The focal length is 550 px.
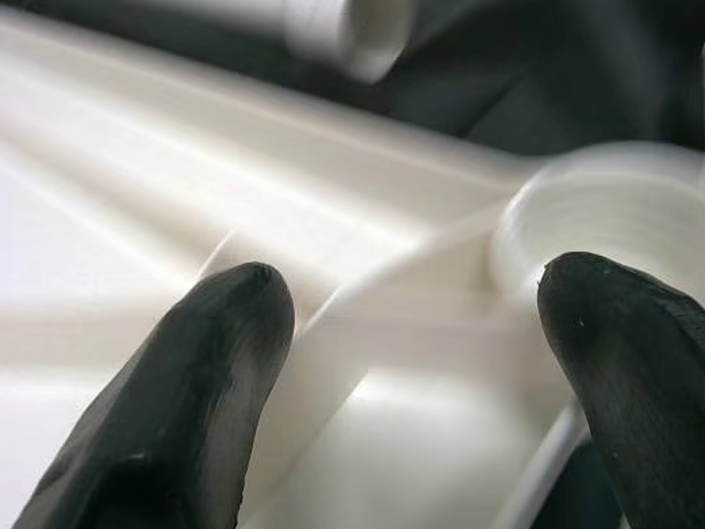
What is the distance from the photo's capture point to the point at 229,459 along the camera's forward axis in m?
0.072

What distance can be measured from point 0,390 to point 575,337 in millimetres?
133

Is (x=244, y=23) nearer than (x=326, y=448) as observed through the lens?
No

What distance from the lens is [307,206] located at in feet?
0.533

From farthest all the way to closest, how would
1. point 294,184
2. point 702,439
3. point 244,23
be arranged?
point 244,23 → point 294,184 → point 702,439

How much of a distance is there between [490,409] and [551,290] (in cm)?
4.2

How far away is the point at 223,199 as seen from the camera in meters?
0.172

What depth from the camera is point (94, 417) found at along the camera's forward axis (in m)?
0.062

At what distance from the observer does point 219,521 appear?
0.069 meters

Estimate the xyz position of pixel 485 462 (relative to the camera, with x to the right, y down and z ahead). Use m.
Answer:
(0.029, 0.044, 0.122)

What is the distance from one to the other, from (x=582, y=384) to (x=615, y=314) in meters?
0.018

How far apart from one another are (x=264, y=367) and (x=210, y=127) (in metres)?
0.129

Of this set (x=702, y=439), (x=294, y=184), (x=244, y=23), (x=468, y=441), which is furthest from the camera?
(x=244, y=23)

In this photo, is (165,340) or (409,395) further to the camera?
(409,395)

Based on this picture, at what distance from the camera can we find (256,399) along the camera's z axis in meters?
0.087

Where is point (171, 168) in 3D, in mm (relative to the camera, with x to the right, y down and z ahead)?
(-62, -33, 188)

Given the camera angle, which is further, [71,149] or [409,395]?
[71,149]

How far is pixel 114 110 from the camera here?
0.721 feet

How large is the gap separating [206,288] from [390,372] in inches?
2.46

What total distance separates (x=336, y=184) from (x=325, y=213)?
1.1 centimetres

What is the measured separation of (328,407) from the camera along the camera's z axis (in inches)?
5.26

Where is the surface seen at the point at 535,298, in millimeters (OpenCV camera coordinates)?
(40, 7, 119)

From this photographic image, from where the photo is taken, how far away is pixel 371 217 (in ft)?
0.496
